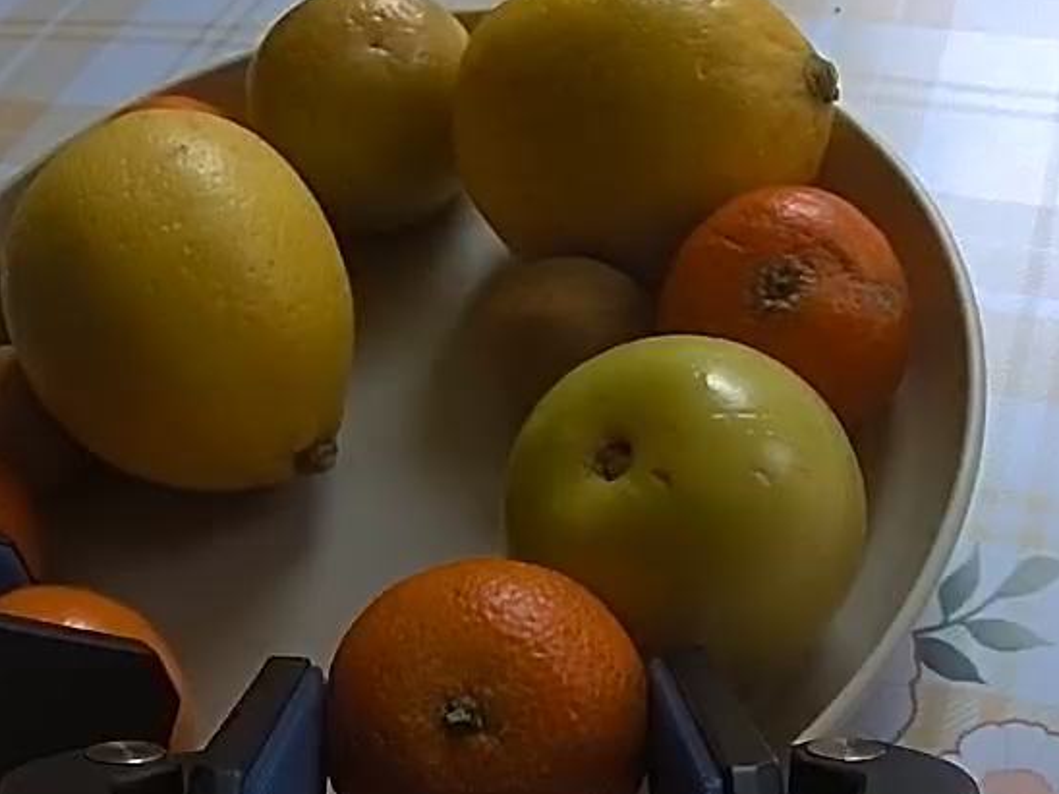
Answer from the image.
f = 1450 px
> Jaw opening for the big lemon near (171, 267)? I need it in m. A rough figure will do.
I'd say 0.06 m.
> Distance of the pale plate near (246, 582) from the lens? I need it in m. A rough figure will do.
Estimated at 0.23 m.
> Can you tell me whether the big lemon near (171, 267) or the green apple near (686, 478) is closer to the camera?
The green apple.
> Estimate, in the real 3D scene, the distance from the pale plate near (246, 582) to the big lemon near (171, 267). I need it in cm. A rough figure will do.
Best guess: 5 cm.
